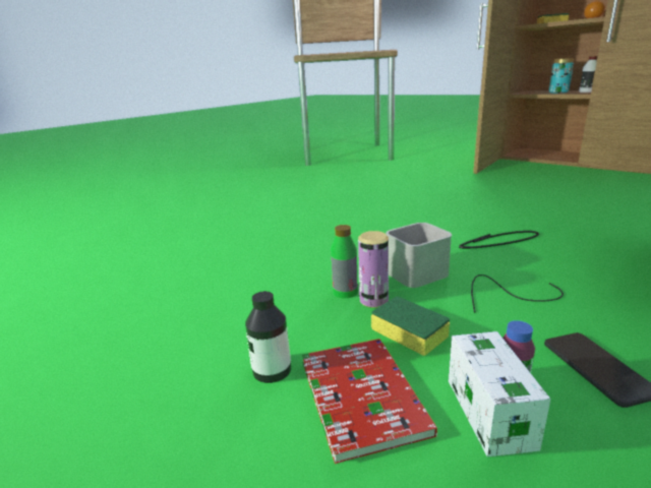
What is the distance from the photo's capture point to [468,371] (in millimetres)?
502

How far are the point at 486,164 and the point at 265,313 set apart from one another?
1384 millimetres

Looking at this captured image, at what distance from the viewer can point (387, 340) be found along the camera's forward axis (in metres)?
0.674

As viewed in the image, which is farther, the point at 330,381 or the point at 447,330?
the point at 447,330

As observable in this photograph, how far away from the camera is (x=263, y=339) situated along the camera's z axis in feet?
1.857

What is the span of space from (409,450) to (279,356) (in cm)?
20.8

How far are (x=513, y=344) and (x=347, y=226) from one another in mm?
352

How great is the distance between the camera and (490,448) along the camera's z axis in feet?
1.516

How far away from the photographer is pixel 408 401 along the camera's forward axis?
20.89 inches

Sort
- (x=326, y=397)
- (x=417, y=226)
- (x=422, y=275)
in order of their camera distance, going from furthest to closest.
(x=417, y=226), (x=422, y=275), (x=326, y=397)

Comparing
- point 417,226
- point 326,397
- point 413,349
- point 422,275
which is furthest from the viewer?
point 417,226

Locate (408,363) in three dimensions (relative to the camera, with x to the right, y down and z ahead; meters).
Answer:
(0.123, 0.177, 0.619)

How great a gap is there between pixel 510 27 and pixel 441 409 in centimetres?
155.1

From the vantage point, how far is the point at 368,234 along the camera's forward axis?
29.09 inches

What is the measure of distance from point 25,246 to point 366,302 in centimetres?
98.5

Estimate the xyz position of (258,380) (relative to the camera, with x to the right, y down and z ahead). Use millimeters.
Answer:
(-96, 197, 600)

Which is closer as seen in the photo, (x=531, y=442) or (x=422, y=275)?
(x=531, y=442)

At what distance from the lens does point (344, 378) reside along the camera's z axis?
575mm

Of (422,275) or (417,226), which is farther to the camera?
(417,226)

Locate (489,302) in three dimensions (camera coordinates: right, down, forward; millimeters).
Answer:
(299, 107, 760)

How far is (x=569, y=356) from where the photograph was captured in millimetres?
602

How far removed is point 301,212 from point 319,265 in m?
0.381

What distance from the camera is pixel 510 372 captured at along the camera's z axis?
18.87 inches
